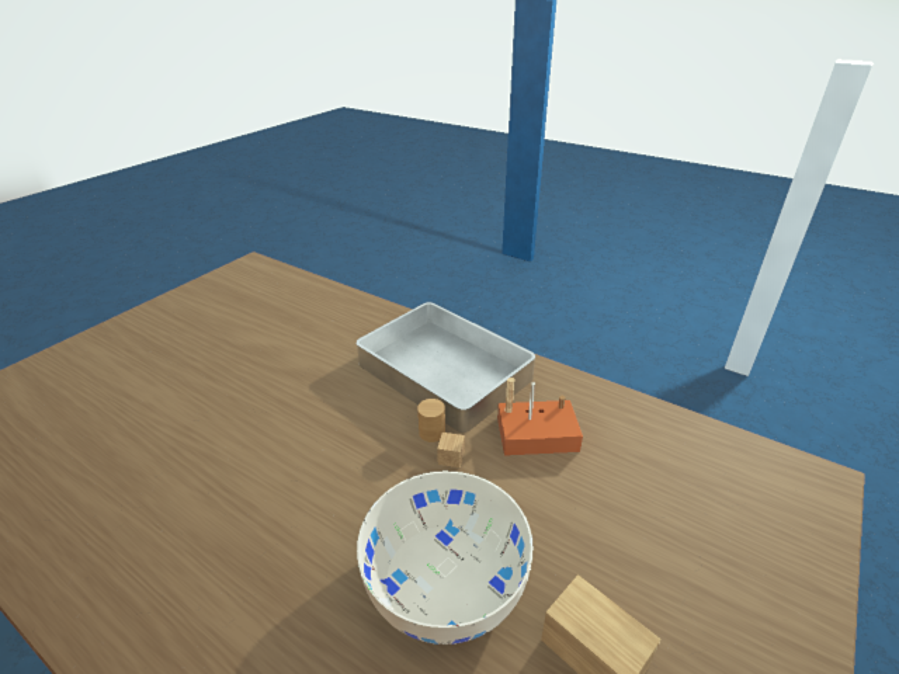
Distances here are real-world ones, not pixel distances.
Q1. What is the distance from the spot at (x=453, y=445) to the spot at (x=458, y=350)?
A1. 23 cm

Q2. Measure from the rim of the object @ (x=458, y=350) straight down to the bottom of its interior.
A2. 4 cm

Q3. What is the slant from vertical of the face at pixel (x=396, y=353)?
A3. 90 deg

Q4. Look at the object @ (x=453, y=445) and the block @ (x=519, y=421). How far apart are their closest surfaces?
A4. 5 cm

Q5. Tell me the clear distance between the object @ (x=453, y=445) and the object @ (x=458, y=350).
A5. 3 cm

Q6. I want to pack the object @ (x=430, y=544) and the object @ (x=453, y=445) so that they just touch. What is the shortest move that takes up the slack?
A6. 7 cm

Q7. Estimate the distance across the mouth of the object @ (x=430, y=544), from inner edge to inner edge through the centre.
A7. 16 cm

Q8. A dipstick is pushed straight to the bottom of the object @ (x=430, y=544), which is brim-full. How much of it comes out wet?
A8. 6 cm

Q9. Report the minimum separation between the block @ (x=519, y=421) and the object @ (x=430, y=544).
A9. 10 cm

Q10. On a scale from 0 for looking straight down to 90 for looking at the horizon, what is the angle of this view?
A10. 55 deg

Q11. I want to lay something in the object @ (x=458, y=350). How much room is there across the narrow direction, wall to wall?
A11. 15 cm

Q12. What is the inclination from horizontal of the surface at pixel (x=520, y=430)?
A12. 0 deg

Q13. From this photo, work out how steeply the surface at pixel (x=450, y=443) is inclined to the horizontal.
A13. 2 deg

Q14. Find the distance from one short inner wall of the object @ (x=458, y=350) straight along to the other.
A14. 22 cm

